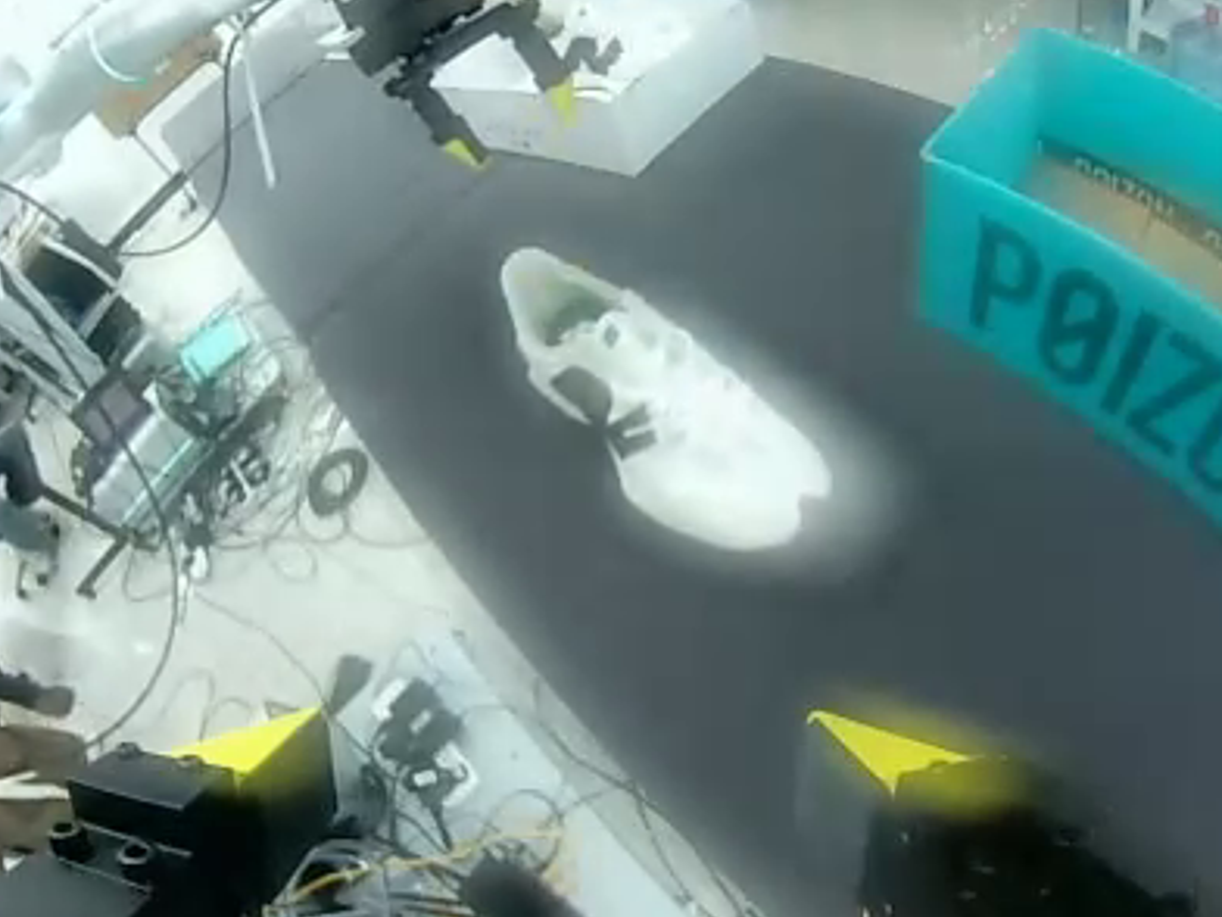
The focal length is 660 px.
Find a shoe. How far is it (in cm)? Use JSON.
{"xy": [678, 397], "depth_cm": 41.6}
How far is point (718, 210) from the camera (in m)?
0.59
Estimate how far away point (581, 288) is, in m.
0.50
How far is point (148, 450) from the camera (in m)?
1.75
